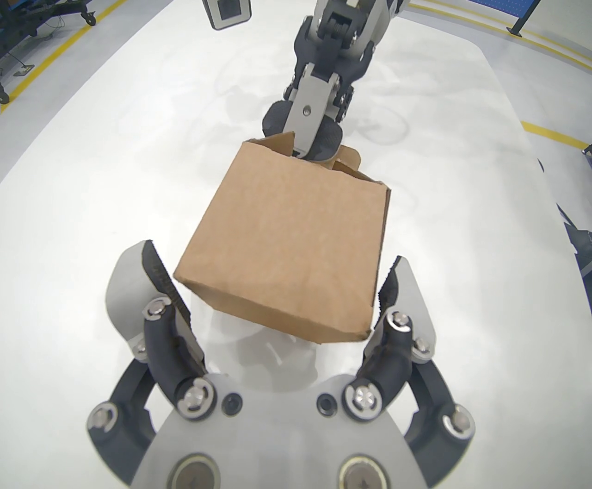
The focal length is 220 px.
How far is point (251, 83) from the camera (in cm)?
27.0
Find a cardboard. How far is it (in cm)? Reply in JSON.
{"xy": [284, 248], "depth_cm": 9.2}
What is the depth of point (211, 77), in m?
0.27
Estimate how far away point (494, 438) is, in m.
0.14
